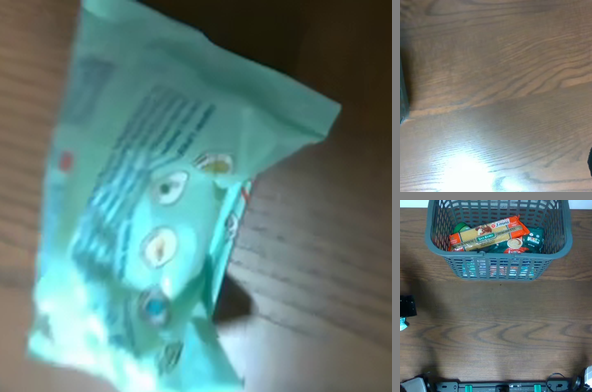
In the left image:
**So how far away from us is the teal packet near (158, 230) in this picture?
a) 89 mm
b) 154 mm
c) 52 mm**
b)

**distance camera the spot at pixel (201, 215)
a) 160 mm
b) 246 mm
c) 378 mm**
a)

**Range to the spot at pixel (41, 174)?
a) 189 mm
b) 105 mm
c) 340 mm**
a)

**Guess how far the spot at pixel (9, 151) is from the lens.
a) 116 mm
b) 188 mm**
b)

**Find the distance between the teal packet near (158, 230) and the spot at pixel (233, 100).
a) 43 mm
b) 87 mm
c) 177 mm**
a)

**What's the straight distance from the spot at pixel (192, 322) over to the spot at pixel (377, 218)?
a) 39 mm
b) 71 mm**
b)

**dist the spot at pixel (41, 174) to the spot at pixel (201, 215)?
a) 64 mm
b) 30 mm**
a)

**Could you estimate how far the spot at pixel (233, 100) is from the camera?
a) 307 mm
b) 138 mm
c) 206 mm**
b)

